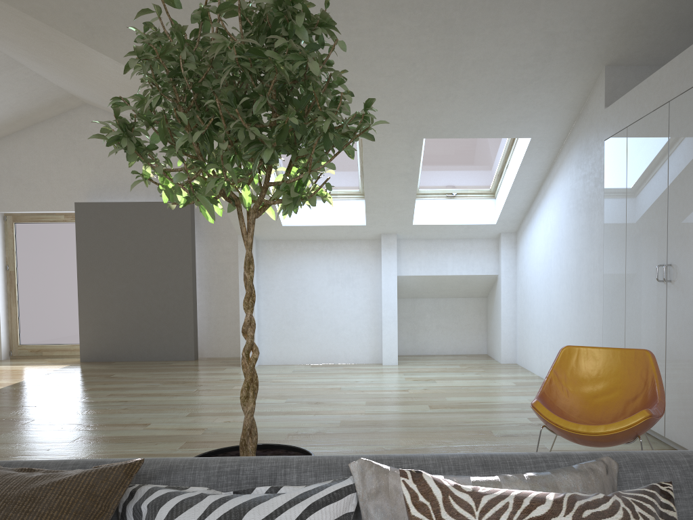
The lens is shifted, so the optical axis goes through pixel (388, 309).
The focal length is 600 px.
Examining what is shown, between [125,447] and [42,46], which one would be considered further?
[42,46]

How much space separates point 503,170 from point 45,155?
6527mm

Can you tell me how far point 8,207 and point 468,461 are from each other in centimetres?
935

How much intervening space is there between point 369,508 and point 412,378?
5.48 meters

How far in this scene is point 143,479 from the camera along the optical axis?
4.72 feet

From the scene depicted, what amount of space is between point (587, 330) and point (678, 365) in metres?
1.61

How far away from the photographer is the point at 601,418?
132 inches

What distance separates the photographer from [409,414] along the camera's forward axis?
5020 millimetres

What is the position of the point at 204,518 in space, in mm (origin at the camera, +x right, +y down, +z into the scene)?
(-380, 432, 1245)

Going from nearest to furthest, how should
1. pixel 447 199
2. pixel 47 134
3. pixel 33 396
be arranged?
pixel 33 396 → pixel 447 199 → pixel 47 134

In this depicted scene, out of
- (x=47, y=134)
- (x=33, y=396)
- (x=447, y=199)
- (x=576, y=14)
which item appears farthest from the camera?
(x=47, y=134)

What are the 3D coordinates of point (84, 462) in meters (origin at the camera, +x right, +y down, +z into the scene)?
(-0.75, 0.38, 1.48)

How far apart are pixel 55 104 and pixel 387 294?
530 centimetres

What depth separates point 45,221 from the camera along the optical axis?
8881 millimetres

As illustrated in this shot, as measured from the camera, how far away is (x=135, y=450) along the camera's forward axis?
13.2 ft

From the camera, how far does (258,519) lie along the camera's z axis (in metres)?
1.24

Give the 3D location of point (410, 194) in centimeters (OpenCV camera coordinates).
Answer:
(26, -131, 685)

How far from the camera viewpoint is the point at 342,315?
26.3ft

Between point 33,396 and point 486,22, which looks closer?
point 486,22

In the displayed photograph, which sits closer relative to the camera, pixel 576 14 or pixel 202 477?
pixel 202 477

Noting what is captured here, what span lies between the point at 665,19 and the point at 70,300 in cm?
840

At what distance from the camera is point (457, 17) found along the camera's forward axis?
173 inches

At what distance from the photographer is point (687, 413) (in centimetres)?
365
